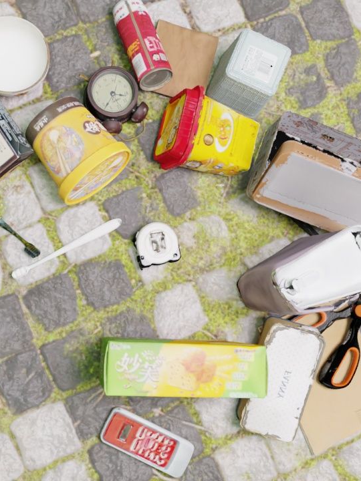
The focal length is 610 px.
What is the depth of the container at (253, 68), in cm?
91.6
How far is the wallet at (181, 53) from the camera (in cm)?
95.1
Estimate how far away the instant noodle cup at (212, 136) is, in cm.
90.5
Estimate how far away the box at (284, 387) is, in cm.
89.1
